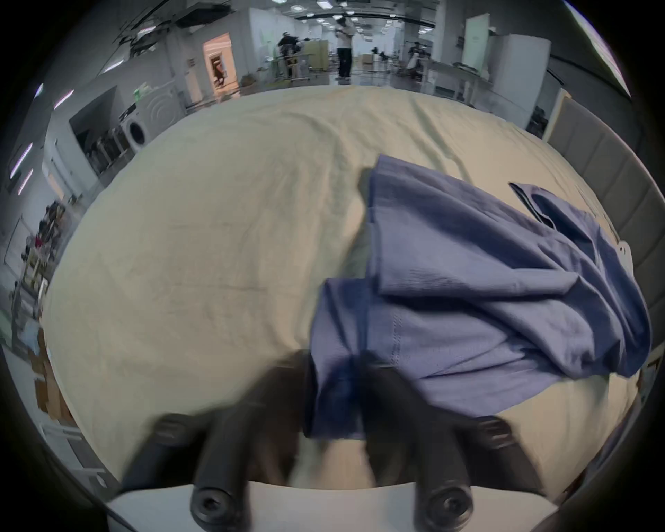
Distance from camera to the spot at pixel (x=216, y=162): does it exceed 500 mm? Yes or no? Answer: No.
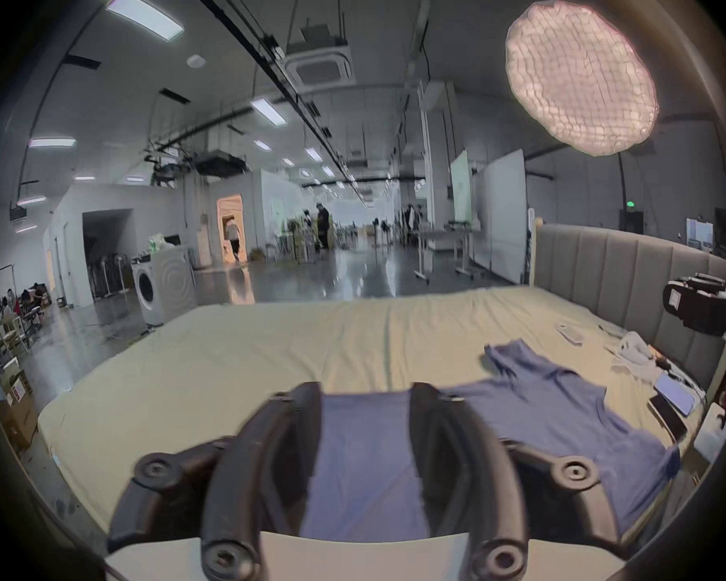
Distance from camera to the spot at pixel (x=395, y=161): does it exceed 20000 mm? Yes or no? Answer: No.
